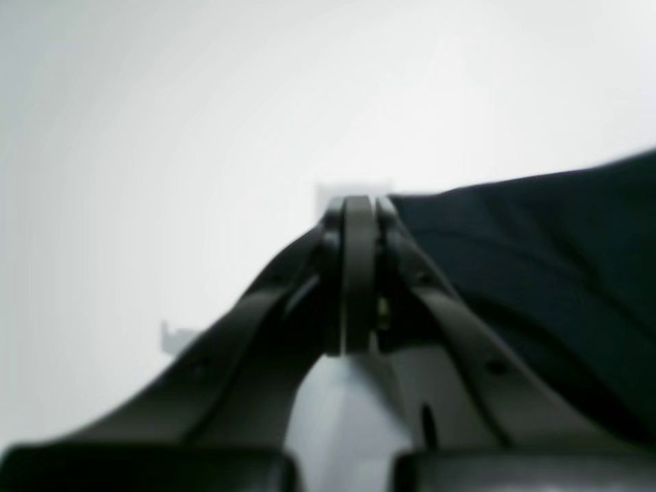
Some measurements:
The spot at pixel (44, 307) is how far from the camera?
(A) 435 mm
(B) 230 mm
(B) 230 mm

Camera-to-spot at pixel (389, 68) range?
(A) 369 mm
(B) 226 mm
(B) 226 mm

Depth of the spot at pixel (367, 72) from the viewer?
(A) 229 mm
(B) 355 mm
(A) 229 mm

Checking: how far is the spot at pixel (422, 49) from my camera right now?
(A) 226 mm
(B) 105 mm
(A) 226 mm

